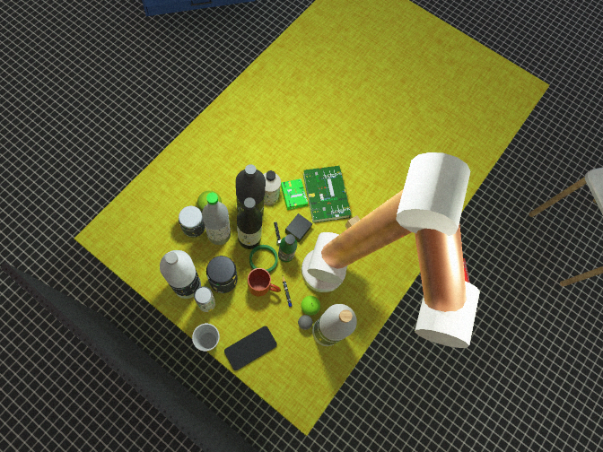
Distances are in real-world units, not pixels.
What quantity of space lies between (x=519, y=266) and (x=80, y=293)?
215.9 centimetres

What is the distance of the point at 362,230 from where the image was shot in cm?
105.4

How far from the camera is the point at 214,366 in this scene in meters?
2.072

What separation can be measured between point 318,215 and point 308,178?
0.138 metres

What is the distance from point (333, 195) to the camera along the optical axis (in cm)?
156.9

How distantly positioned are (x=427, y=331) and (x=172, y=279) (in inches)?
25.56

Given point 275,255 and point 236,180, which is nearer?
point 236,180

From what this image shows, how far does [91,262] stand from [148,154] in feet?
2.082

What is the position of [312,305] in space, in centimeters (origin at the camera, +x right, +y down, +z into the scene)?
(3.2, 24.1, 140.5)

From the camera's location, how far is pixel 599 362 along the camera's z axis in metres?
2.275

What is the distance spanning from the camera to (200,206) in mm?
1476

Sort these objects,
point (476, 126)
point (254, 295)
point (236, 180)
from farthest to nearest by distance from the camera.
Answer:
point (476, 126), point (254, 295), point (236, 180)

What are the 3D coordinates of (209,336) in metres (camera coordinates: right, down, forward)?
(-0.281, 0.338, 1.389)

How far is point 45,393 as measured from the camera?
195.3 centimetres

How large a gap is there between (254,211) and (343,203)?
15.71 inches

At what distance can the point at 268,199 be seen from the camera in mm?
1517

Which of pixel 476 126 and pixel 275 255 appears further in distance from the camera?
pixel 476 126

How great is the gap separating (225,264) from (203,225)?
19.0 centimetres

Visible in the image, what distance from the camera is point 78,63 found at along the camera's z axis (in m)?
2.548

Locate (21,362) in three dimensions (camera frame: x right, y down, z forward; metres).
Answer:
(-1.255, 0.613, 1.983)

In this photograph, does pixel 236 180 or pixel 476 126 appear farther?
pixel 476 126

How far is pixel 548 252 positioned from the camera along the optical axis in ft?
8.025

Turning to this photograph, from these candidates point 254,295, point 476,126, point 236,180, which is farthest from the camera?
point 476,126
